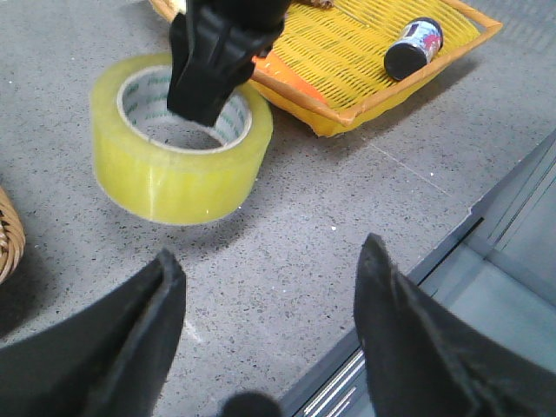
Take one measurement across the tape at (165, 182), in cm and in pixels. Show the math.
Actual size ≈ 10.4 cm
Edge pixels: (91, 111), (256, 175)
Size in pixels = sqrt((256 - 91)^2 + (175 - 111)^2) = 177 px
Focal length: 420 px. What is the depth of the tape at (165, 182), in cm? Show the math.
Depth = focal length * actual size / size in pixels = 420 * 10.4 / 177 = 24.7 cm
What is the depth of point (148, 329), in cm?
8.5
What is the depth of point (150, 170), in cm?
23.5
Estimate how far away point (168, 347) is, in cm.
9.9
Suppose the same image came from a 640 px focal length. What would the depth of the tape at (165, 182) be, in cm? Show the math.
Depth = focal length * actual size / size in pixels = 640 * 10.4 / 177 = 37.6 cm
